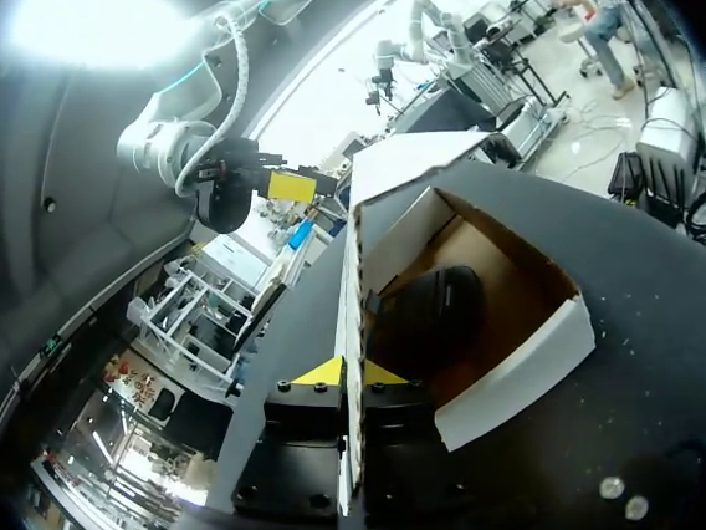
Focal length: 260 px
> Of the spot at (x=178, y=314) and the phone stand at (x=434, y=314), which one is farther from the camera?
the spot at (x=178, y=314)
> Camera distance of the spot at (x=242, y=334)?
1.61 metres
> Which is more close to camera, the spot at (x=225, y=362) or the spot at (x=557, y=171)?
the spot at (x=557, y=171)
> Let me know the depth of the spot at (x=486, y=88).
1.34 metres
> Which of these two is further from the camera: the spot at (x=502, y=203), the spot at (x=169, y=449)?
the spot at (x=169, y=449)
> Roughly how far is the phone stand at (x=434, y=314) from the spot at (x=502, y=203) in the actual scene?
0.12 metres
